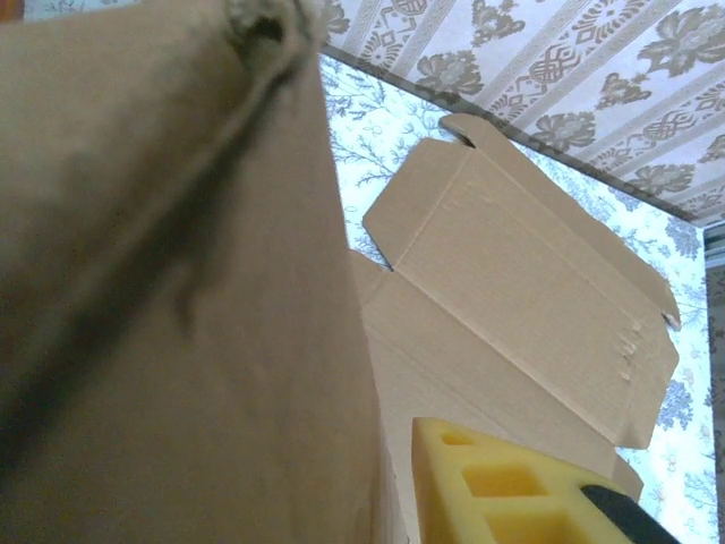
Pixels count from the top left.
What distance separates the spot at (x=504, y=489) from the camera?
72 millimetres

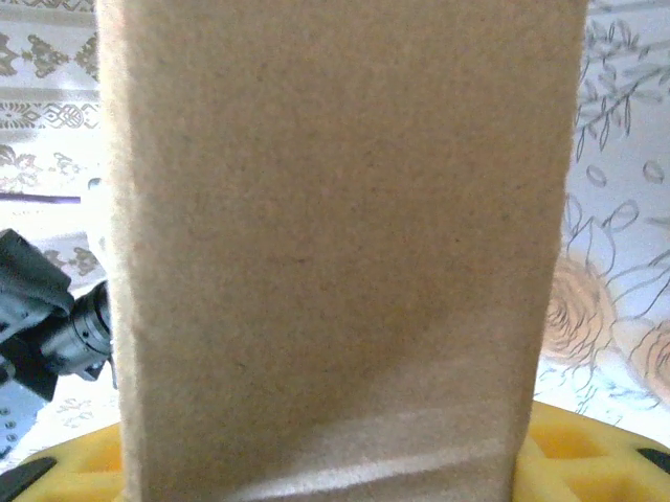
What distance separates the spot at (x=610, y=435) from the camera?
66 millimetres

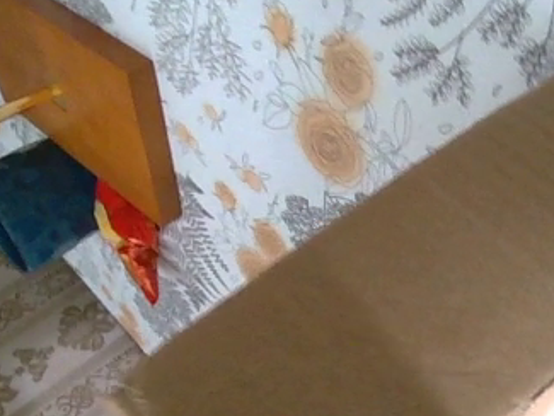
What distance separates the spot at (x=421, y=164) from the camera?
149 millimetres

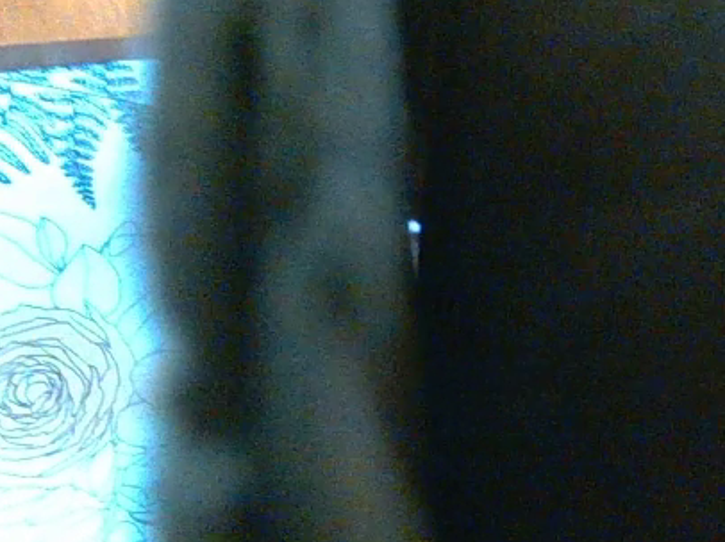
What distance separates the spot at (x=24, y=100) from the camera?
172 millimetres

